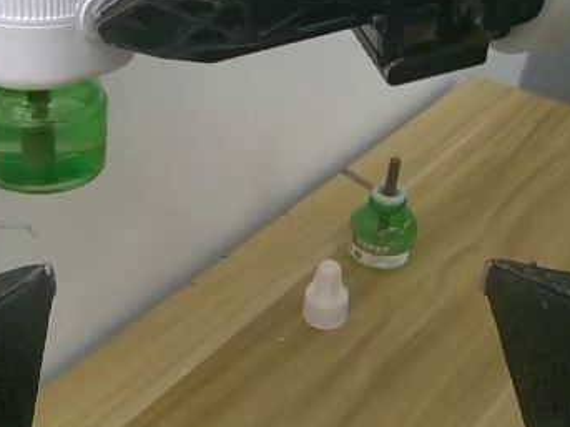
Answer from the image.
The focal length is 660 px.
The spot at pixel (x=386, y=62) vs the spot at pixel (x=5, y=279), which is nearer the lens?
spot at pixel (x=5, y=279)
So how far away from us is the spot at pixel (x=451, y=158) in this picture, in centimetres? Round it.
56
Checking: how far is the spot at pixel (x=285, y=253) from my camera right now, in centimetres? Round it.
46
How far away from the viewer does the spot at pixel (x=474, y=218) sit, in centimetres? Round it.
49
Estimate depth: the spot at pixel (x=40, y=10). Measure in centimetres. Round it.
15
